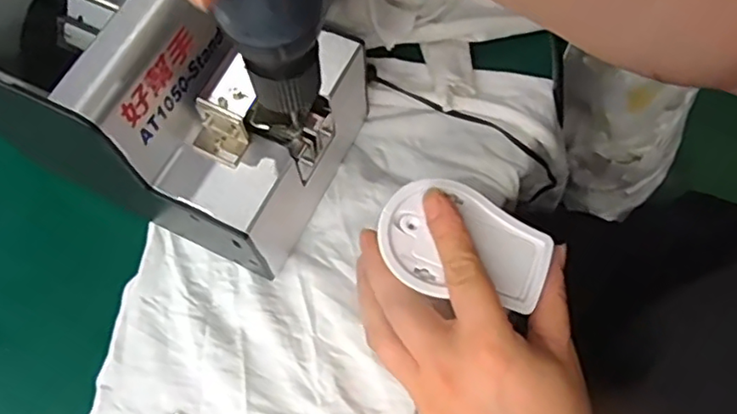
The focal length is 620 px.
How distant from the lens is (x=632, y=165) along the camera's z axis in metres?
0.98

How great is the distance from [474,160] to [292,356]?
0.533 ft

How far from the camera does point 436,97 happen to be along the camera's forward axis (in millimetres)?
396

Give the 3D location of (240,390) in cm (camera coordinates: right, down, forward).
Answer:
(-7.0, 10.1, 33.9)

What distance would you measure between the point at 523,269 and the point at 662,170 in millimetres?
814

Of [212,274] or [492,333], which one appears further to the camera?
[212,274]

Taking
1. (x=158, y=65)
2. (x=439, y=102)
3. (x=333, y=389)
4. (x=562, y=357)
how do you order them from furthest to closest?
(x=439, y=102), (x=333, y=389), (x=562, y=357), (x=158, y=65)

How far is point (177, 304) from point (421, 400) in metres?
0.16

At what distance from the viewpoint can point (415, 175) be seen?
387 millimetres

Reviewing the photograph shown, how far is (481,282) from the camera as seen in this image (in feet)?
0.96

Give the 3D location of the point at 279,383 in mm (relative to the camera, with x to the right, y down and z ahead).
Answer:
(-49, 98, 343)

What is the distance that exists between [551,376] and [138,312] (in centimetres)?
23.1

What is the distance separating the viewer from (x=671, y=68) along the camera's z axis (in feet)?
0.97

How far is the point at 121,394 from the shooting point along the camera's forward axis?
0.34m

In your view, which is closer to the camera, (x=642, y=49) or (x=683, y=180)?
(x=642, y=49)

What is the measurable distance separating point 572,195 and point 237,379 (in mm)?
859

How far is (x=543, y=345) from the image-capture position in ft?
1.00

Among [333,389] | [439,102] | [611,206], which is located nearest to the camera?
[333,389]

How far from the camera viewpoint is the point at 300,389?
13.43 inches

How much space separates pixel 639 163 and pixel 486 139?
675 mm

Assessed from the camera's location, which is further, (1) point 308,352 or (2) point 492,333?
(1) point 308,352

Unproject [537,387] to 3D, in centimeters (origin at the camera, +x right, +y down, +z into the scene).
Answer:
(7.6, 8.1, 27.8)

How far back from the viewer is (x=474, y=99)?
1.295 ft
